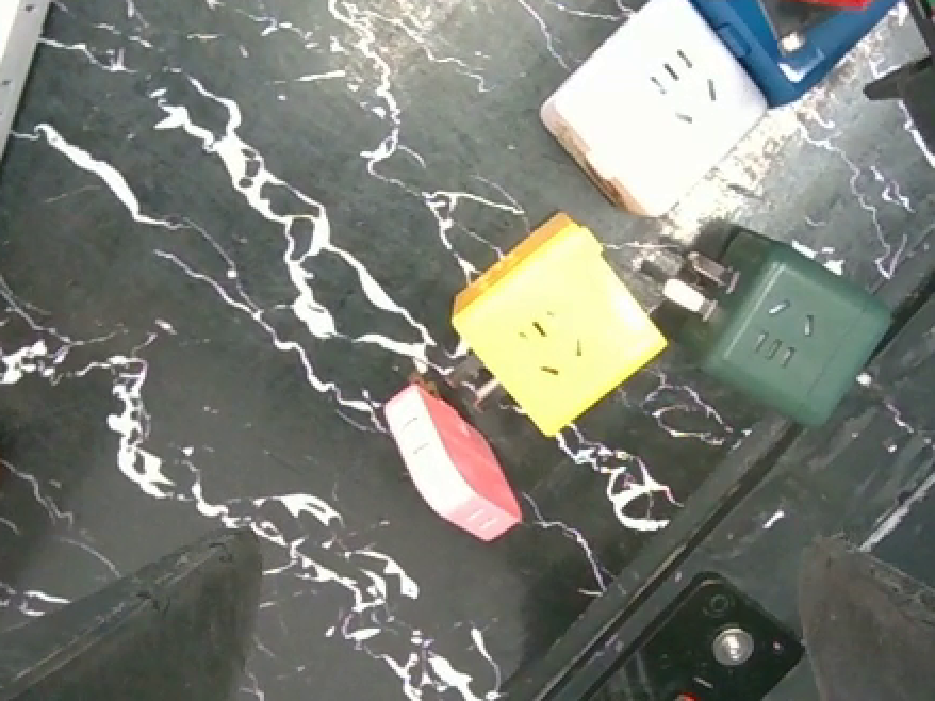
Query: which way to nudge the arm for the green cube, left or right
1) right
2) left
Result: 1
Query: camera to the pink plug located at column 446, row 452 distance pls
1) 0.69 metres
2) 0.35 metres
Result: 2
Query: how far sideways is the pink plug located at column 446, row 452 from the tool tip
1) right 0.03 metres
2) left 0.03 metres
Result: 2
